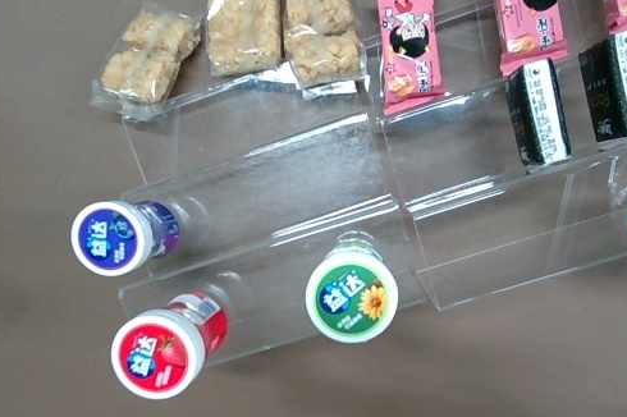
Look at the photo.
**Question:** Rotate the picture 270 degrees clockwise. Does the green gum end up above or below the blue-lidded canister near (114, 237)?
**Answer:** above

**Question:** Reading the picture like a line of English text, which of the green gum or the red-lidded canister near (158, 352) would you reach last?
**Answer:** the green gum

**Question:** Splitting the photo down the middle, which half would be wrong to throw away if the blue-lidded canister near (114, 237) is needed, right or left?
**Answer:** left

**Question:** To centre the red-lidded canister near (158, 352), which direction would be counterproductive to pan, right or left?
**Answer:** right

